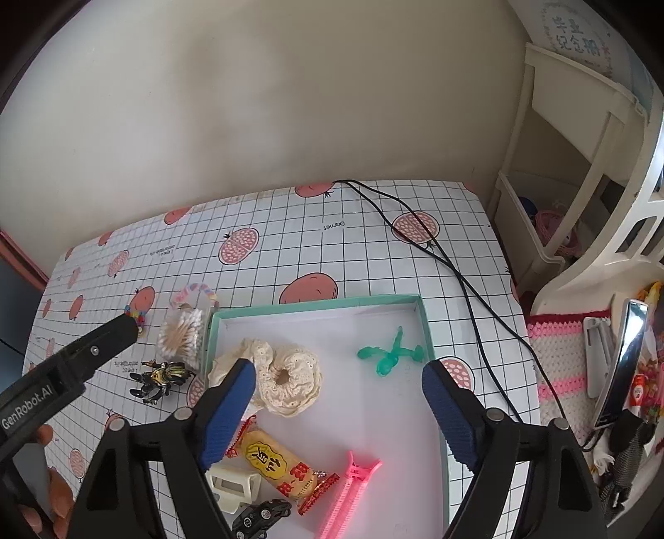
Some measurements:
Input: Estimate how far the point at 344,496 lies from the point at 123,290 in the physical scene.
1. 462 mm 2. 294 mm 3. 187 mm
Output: 1. 462 mm
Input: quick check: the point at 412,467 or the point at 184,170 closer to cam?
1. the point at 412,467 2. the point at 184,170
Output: 1. the point at 412,467
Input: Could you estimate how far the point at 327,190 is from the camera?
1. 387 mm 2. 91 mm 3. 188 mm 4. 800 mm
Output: 1. 387 mm
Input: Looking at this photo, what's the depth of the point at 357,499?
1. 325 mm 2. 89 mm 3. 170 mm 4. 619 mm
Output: 3. 170 mm
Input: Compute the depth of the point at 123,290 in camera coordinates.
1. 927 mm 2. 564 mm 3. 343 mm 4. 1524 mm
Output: 3. 343 mm
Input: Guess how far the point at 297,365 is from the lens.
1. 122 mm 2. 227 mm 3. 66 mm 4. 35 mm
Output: 2. 227 mm
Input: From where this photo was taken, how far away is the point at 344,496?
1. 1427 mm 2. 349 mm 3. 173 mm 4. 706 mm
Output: 3. 173 mm
